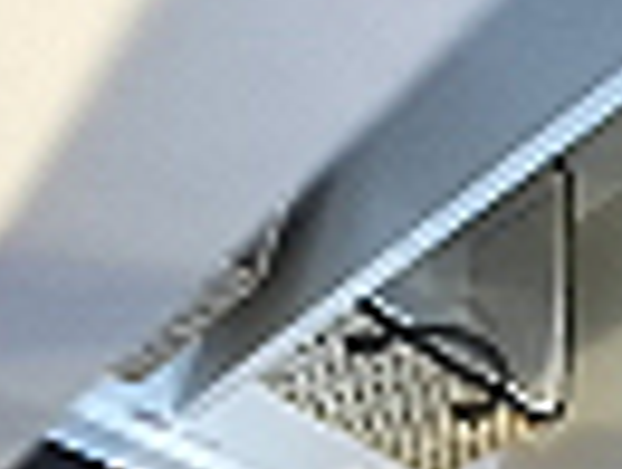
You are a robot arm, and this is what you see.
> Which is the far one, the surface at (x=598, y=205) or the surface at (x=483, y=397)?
surface at (x=598, y=205)
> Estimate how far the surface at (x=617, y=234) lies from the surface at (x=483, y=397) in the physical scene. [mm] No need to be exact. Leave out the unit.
359
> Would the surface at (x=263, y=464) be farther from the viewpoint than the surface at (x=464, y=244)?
no
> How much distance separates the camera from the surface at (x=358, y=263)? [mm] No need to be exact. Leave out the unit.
568
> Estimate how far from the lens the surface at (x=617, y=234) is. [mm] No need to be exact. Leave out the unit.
1050
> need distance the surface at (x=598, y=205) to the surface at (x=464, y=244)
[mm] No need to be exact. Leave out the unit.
192
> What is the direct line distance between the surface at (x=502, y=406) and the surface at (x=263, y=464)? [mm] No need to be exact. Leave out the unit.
242
